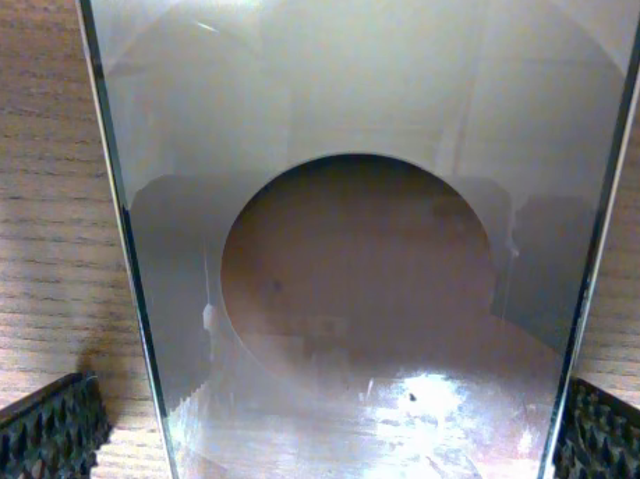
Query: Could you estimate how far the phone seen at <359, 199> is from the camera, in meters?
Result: 0.073m.
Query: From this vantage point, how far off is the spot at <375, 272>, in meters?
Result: 0.077m.
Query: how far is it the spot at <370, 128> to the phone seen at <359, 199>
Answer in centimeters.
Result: 1.1cm.
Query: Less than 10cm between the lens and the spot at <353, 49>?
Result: Yes.
